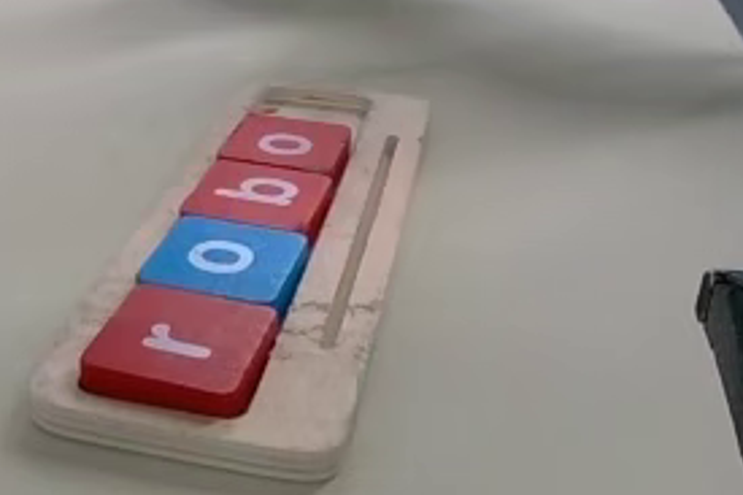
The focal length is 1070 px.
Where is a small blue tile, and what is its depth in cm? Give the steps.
Pixel: (249, 263)
Endpoints: (161, 245), (299, 275)
Apparent span = sqrt((299 - 161)^2 + (275 - 245)^2) = 141 px
Actual span: about 3.1 cm
Distance = focal length * actual span / apparent span = 1070 * 3.1 / 141 = 23.5 cm
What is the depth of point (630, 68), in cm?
36.9
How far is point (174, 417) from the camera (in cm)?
19.2
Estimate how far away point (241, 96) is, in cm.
32.5
